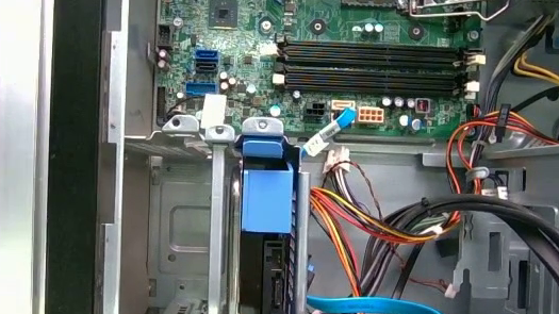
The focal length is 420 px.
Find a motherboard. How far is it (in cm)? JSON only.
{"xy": [283, 19], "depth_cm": 31.9}
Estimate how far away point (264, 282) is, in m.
0.18
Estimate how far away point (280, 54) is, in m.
0.30
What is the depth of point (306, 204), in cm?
18.9
